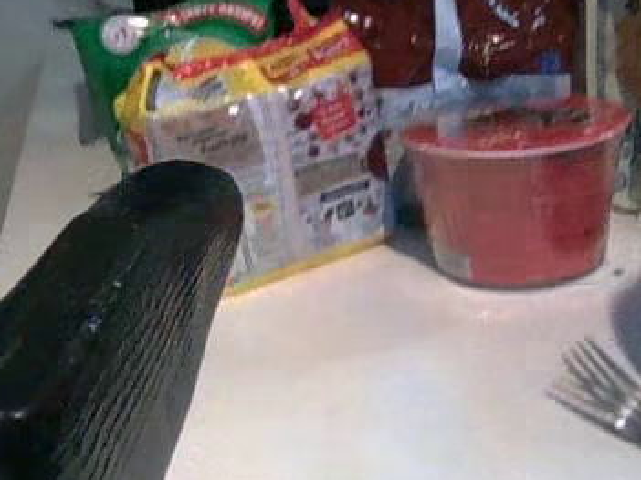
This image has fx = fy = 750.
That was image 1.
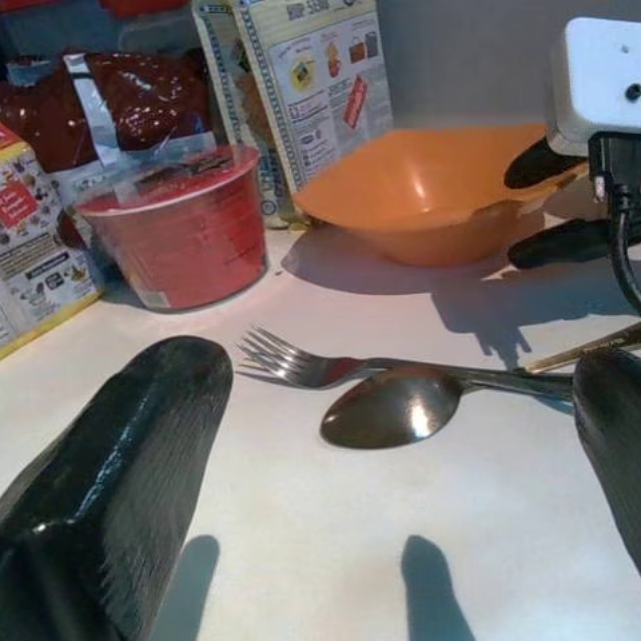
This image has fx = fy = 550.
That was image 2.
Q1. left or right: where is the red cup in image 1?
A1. Right.

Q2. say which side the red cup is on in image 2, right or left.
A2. Left.

